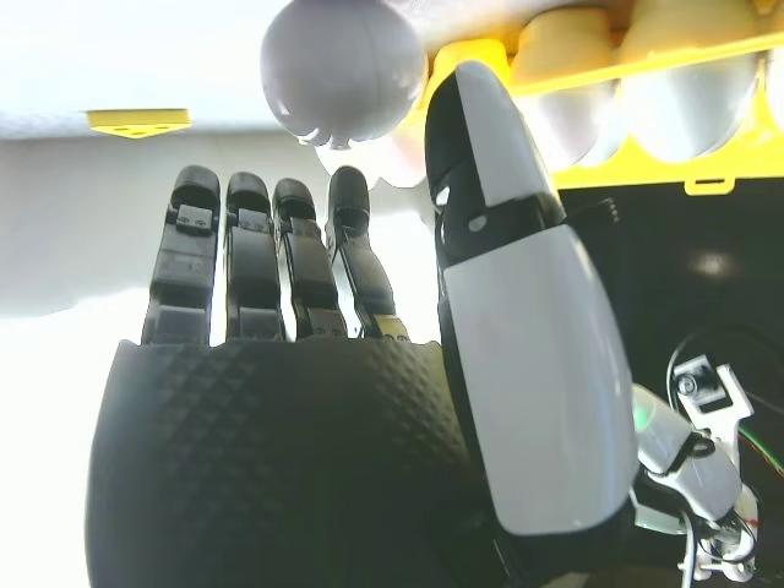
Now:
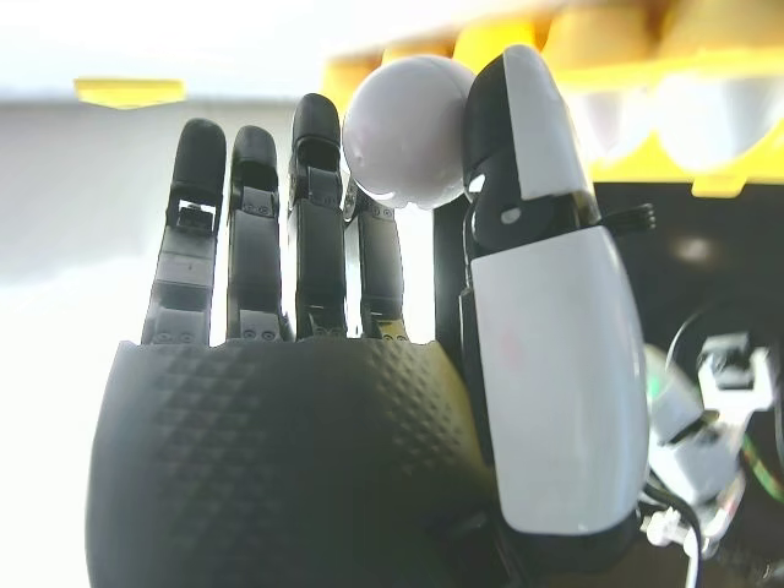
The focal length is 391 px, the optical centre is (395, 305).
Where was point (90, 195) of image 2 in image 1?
[105, 222]
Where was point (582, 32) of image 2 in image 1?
[548, 44]
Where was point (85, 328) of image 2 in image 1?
[100, 348]
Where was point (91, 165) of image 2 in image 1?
[106, 195]
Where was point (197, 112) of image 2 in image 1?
[205, 142]
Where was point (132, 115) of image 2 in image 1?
[144, 147]
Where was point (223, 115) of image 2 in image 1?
[229, 147]
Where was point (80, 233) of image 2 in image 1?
[96, 258]
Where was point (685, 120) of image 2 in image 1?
[649, 120]
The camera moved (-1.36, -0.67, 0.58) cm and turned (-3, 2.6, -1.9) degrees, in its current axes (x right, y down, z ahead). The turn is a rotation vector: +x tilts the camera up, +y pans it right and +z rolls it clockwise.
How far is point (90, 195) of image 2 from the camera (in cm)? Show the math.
Match in image 1: (105, 222)
Lens distortion: too large to triangulate
Depth ~ 28.3 cm
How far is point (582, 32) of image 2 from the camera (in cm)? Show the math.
Match in image 1: (548, 44)
Lens distortion: too large to triangulate
Depth ~ 14.9 cm
